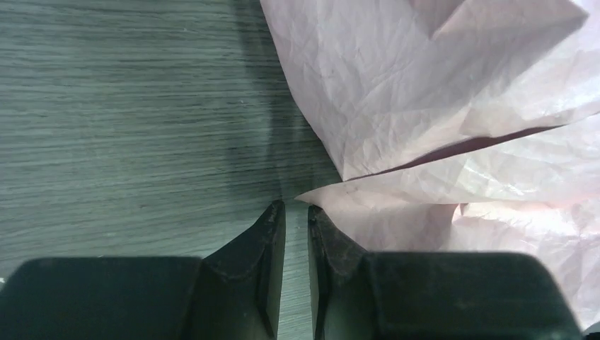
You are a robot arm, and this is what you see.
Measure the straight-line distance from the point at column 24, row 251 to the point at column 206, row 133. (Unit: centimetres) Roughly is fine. 9 cm.
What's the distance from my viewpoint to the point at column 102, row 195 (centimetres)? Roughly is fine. 12 cm.
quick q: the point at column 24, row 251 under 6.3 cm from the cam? No.
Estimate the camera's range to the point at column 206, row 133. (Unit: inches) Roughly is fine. 5 in.
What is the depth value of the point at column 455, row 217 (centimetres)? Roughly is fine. 18 cm.
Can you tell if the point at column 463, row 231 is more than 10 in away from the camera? No.
